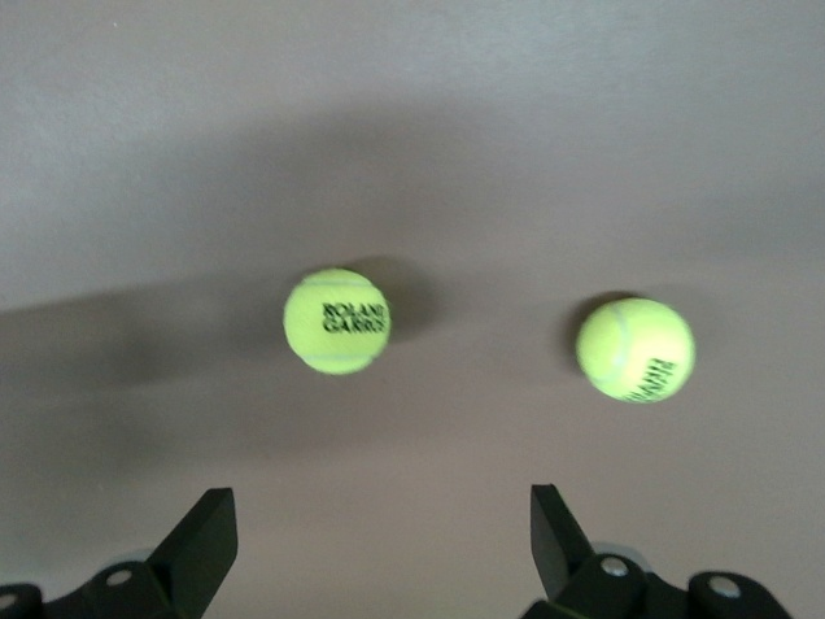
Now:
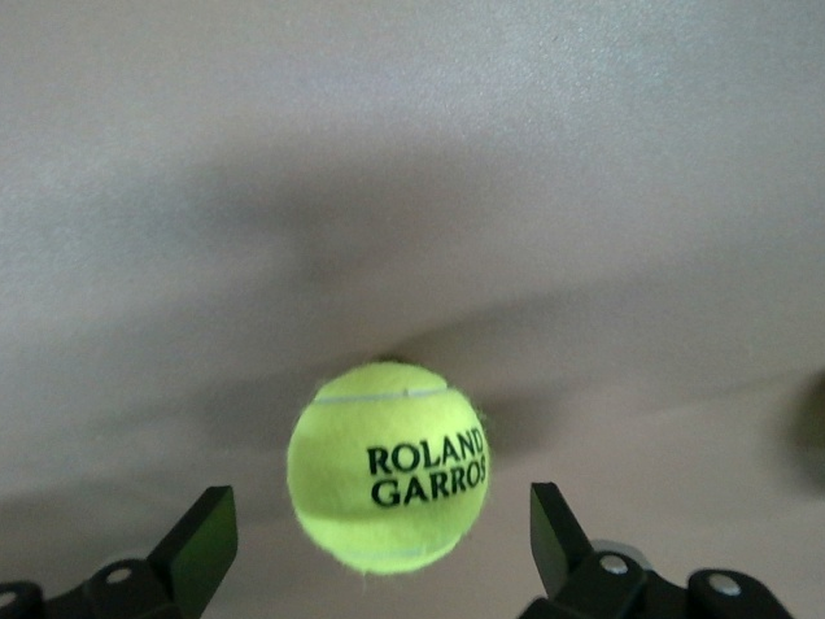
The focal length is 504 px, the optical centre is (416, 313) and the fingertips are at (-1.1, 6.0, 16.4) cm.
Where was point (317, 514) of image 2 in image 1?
[296, 335]
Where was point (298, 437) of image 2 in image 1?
[290, 299]
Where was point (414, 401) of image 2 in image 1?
[349, 287]
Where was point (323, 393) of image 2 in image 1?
[305, 280]
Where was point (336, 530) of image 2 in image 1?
[305, 343]
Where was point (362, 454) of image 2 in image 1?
[320, 307]
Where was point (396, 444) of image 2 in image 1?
[336, 303]
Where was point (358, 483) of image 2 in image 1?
[317, 320]
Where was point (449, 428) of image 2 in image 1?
[364, 300]
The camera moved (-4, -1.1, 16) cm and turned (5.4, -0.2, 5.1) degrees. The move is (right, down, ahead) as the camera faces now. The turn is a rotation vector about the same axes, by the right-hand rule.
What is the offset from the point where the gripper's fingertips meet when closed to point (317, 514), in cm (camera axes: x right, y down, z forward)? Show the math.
In image 1: (296, 335)
Lens distortion: small
Corrected for the turn = (296, 335) rotated by (-5.4, 0.2, -5.1) degrees = (301, 393)
Disparity in y = 393 - 514 = -121 px
Pixels from centre = 393 - 313 = 80 px
Depth = (focal length * move down - pixels from centre * move ahead) / disparity = (504 * (-1.1) - 80 * 16) / (-121) = (-554.4 - 1280) / (-121) = -1834.4 / (-121) = 15.2 cm
Right of the camera = (x - centre x) * depth / focal length = (317 - 416) * 15.2 / 504 = -3.0 cm
Down from the camera = (y - centre y) * depth / focal length = (514 - 313) * 15.2 / 504 = 6.1 cm
From the fingertips = (right, down, depth) - fingertips = (-3.0, 6.1, 15.2) - (-1.1, 6.0, 16.4) = (-1.9, 0.1, -1.2) cm
Between the fingers? yes
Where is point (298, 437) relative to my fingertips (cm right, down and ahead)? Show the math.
In image 1: (290, 299)
Lens distortion: small
Corrected for the turn = (290, 299) rotated by (-5.4, 0.2, -5.1) degrees = (293, 358)
Disparity in y = 358 - 437 = -79 px
Pixels from centre = 358 - 313 = 45 px
Depth = (focal length * move down - pixels from centre * move ahead) / disparity = (504 * (-1.1) - 45 * 16) / (-79) = (-554.4 - 720) / (-79) = -1274.4 / (-79) = 16.1 cm
Right of the camera = (x - centre x) * depth / focal length = (298 - 416) * 16.1 / 504 = -3.8 cm
Down from the camera = (y - centre y) * depth / focal length = (437 - 313) * 16.1 / 504 = 4.0 cm
From the fingertips = (right, down, depth) - fingertips = (-3.8, 4.0, 16.1) - (-1.1, 6.0, 16.4) = (-2.7, -2.0, -0.3) cm
Between the fingers? no
